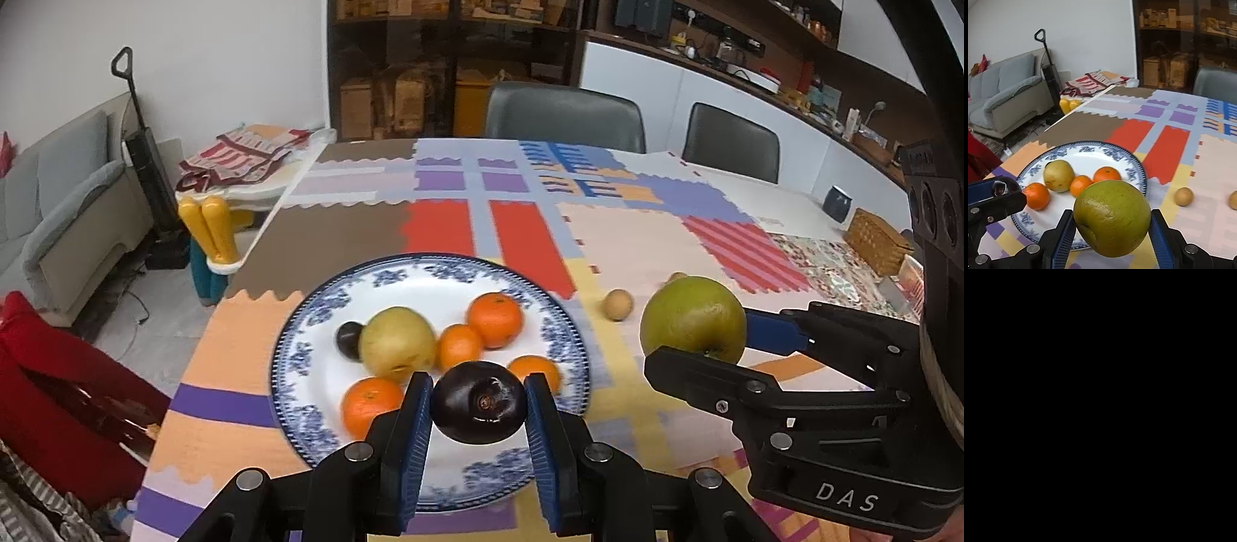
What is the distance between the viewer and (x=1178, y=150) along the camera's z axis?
0.33m

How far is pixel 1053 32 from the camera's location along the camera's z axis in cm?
178.5

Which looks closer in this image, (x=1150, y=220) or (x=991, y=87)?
(x=1150, y=220)

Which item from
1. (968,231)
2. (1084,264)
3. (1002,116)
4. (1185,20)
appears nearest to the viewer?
(968,231)

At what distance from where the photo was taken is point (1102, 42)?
1.60 metres

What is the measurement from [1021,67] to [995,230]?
2.20 meters

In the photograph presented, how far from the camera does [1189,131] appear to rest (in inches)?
15.00

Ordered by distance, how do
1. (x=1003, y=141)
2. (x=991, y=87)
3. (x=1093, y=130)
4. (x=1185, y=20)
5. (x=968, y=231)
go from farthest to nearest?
(x=991, y=87), (x=1003, y=141), (x=1185, y=20), (x=1093, y=130), (x=968, y=231)

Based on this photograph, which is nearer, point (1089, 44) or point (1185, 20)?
point (1185, 20)

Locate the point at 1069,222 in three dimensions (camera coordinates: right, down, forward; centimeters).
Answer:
(-2.0, 5.0, 9.7)

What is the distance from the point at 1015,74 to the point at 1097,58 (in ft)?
3.60

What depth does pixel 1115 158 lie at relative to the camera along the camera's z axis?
0.32m

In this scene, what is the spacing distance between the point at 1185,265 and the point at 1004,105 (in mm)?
1902

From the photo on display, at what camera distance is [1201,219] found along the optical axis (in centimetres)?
19.8

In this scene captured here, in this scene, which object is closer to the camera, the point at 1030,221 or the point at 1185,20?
the point at 1030,221

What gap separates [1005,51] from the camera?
7.681ft

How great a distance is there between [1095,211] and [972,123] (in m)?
2.56

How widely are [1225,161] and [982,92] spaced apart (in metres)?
3.34

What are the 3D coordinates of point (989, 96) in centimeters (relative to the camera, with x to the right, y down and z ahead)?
(-177.7, -66.5, 248.9)

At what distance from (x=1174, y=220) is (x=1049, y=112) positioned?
2302 mm

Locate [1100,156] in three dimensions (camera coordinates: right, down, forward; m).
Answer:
(-0.005, 0.040, 0.328)

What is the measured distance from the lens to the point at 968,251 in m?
0.07

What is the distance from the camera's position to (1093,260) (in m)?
0.17
